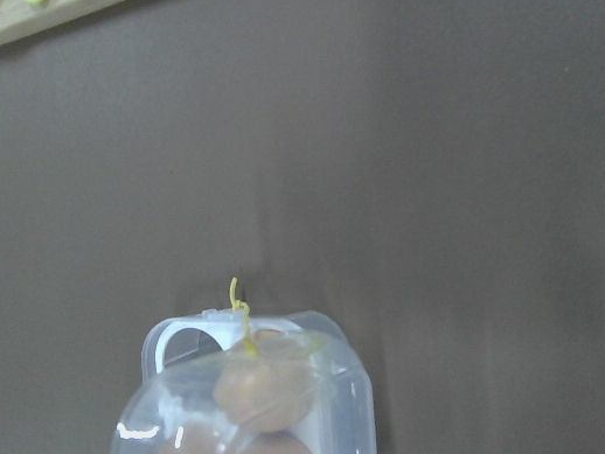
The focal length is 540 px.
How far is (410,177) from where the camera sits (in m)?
0.255

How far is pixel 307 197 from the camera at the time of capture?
282mm

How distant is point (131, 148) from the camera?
0.345m

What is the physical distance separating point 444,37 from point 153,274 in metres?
0.216

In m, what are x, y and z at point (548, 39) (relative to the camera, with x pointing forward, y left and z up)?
(0.225, -0.103, 0.079)

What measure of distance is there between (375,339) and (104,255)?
196 millimetres

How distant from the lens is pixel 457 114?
9.59 inches

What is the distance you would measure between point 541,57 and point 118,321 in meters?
0.288

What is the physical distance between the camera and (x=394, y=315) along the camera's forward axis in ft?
0.852

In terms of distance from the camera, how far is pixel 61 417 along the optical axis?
38.5cm

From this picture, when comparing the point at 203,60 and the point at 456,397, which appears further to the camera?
the point at 203,60

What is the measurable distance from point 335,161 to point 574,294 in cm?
12.5

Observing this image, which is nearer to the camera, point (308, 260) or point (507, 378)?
point (507, 378)

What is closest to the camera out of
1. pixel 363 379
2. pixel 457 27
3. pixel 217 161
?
pixel 457 27

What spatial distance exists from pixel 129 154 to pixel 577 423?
0.943ft

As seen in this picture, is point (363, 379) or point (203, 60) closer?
point (363, 379)

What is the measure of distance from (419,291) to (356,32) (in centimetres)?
13.1

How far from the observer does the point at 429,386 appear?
25.2cm

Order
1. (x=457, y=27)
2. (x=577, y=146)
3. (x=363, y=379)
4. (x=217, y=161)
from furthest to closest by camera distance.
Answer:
(x=217, y=161) → (x=363, y=379) → (x=457, y=27) → (x=577, y=146)

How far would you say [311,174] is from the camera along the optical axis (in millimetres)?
281

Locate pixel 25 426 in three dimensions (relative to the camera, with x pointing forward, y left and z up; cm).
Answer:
(40.6, 20.9, -15.1)

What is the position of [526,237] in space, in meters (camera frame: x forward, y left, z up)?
(0.230, -0.096, -0.005)

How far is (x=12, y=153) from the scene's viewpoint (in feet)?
1.334
